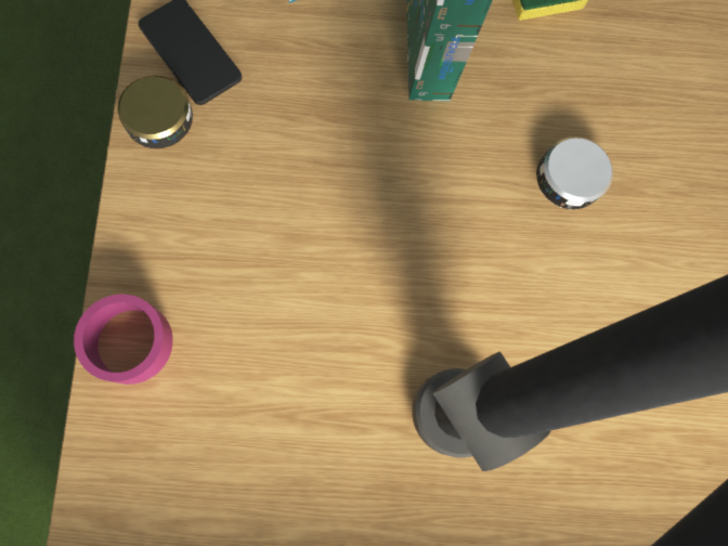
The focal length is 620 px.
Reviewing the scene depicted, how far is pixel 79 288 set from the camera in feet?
4.46

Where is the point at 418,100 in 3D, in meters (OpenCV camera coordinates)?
(0.070, -0.222, 0.796)

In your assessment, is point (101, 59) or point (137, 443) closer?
point (137, 443)

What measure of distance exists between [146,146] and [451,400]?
0.48 meters

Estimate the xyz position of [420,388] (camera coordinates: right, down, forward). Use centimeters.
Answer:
(6.3, 12.9, 68.9)

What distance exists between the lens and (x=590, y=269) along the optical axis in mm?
761

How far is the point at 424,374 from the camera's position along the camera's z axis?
715 millimetres

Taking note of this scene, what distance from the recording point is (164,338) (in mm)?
659

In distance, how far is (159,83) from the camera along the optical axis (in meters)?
0.74

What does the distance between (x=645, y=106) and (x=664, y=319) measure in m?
0.58

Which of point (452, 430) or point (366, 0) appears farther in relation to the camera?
point (366, 0)

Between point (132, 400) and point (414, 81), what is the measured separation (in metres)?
0.50

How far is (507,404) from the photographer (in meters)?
0.48

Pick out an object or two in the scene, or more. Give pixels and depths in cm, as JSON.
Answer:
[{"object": "phone", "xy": [190, 51], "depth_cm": 78.1}, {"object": "can", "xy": [574, 172], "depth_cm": 75.2}]

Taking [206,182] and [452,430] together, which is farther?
[206,182]

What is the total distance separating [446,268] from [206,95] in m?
0.37

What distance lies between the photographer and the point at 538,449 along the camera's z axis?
70.5 centimetres

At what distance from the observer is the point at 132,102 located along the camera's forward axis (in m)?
0.73
